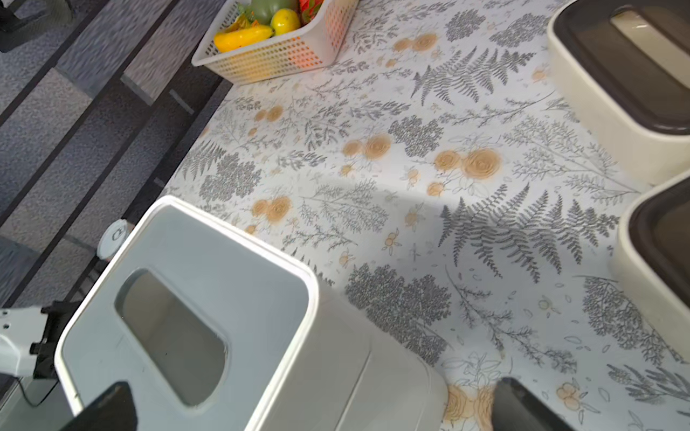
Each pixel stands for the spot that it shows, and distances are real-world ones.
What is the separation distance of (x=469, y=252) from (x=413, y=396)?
168mm

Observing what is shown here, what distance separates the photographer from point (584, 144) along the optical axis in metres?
0.390

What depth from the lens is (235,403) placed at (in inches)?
6.11

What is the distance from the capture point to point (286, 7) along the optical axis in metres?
0.692

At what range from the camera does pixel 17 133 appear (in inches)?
23.42

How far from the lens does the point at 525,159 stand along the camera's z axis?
1.344ft

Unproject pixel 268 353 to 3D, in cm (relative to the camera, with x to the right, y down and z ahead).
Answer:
(-3.4, 5.6, 16.0)

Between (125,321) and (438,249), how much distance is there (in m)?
0.304

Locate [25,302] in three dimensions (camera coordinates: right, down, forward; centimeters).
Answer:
(-63.5, 16.1, 66.7)

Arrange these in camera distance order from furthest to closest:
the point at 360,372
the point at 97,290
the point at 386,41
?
the point at 386,41 → the point at 97,290 → the point at 360,372

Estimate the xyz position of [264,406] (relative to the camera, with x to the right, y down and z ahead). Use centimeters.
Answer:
(-3.3, 7.2, 14.8)

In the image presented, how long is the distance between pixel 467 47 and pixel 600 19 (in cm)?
17.8

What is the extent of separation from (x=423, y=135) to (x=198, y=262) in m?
0.357

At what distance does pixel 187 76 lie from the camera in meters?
0.802

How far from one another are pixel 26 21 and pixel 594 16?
1.580ft

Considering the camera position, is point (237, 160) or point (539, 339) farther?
point (237, 160)

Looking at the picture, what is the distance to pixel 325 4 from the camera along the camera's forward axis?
578 mm

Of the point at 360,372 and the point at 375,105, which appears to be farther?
the point at 375,105

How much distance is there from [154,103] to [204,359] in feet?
2.456

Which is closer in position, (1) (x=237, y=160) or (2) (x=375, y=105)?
(2) (x=375, y=105)

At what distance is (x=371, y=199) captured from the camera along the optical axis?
1.554ft

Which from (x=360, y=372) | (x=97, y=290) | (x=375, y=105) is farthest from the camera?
(x=375, y=105)

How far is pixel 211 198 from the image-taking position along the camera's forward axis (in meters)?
0.629
